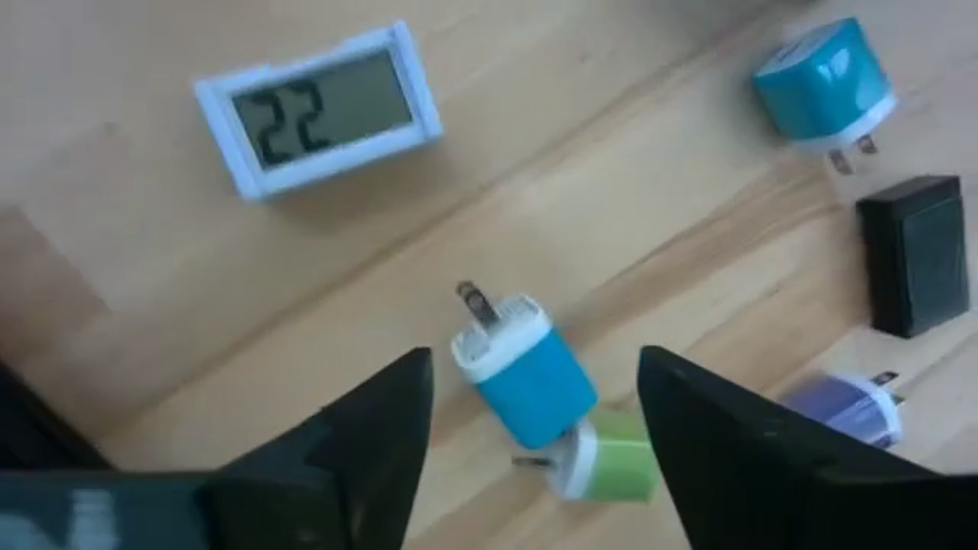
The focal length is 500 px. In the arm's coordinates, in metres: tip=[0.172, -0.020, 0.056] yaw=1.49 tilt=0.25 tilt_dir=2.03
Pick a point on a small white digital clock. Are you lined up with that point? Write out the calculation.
Small white digital clock: at (320, 106)
Spot straight below the gripper: (479, 289)
Offset right in the image ~ -0.049 m
Offset up in the image ~ 0.061 m
Image right, in the arm's axes = (cos(yaw), sin(yaw)) = (cos(1.49), sin(1.49)) = (0.081, 0.997)
Image up, in the arm's axes = (-sin(yaw), cos(yaw)) = (-0.997, 0.081)
Move = offset right * image right + offset up * image up = -0.049 * (0.081, 0.997) + 0.061 * (-0.997, 0.081) = (-0.065, -0.044) m
Target = tip + move = (0.172, -0.020) + (-0.065, -0.044) = (0.107, -0.064) m
Distance to move = sqrt((-0.065)**2 + (-0.044)**2) = 0.078 m
Lined up (within 0.02 m)? 0.078 >= 0.02, so no
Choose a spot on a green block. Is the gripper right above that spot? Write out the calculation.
Green block: at (607, 462)
Spot straight below the gripper: (479, 289)
Offset right in the image ~ 0.042 m
Offset up in the image ~ -0.061 m
Image right, in the arm's axes = (cos(yaw), sin(yaw)) = (cos(1.49), sin(1.49)) = (0.081, 0.997)
Image up, in the arm's axes = (-sin(yaw), cos(yaw)) = (-0.997, 0.081)
Move = offset right * image right + offset up * image up = 0.042 * (0.081, 0.997) + (-0.061) * (-0.997, 0.081) = (0.064, 0.037) m
Target = tip + move = (0.172, -0.020) + (0.064, 0.037) = (0.236, 0.017) m
Distance to move = sqrt(0.064**2 + 0.037**2) = 0.074 m
Lined up (within 0.02 m)? 0.074 >= 0.02, so no
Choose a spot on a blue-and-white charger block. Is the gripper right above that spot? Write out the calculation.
Blue-and-white charger block: at (521, 372)
Spot straight below the gripper: (479, 289)
Offset right in the image ~ 0.009 m
Offset up in the image ~ -0.021 m
Image right, in the arm's axes = (cos(yaw), sin(yaw)) = (cos(1.49), sin(1.49)) = (0.081, 0.997)
Image up, in the arm's axes = (-sin(yaw), cos(yaw)) = (-0.997, 0.081)
Move = offset right * image right + offset up * image up = 0.009 * (0.081, 0.997) + (-0.021) * (-0.997, 0.081) = (0.022, 0.007) m
Target = tip + move = (0.172, -0.020) + (0.022, 0.007) = (0.194, -0.013) m
Distance to move = sqrt(0.022**2 + 0.007**2) = 0.023 m
Lined up (within 0.02 m)? 0.023 >= 0.02, so no
